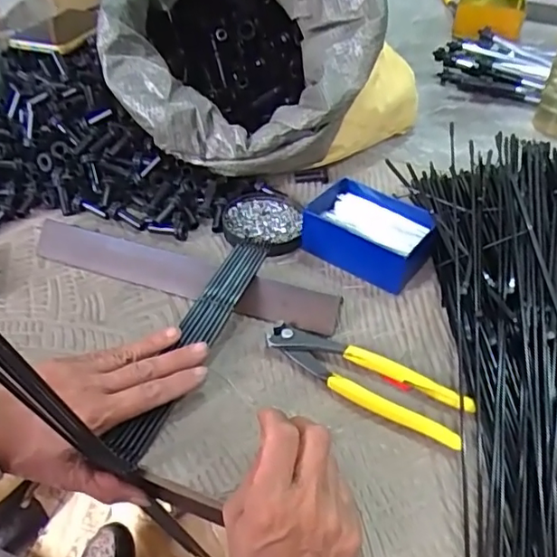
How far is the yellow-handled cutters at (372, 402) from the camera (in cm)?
43.4
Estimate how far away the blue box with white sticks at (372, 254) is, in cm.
53.9
